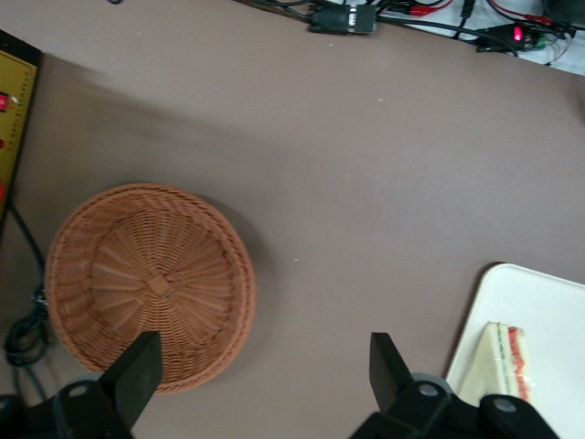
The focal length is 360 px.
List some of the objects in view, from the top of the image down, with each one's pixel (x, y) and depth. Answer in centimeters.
- black cable connector: [332, 18], 47.0 cm
- brown wicker basket: [134, 259], 51.5 cm
- white tray: [550, 310], 50.5 cm
- wrapped sandwich: [500, 364], 46.8 cm

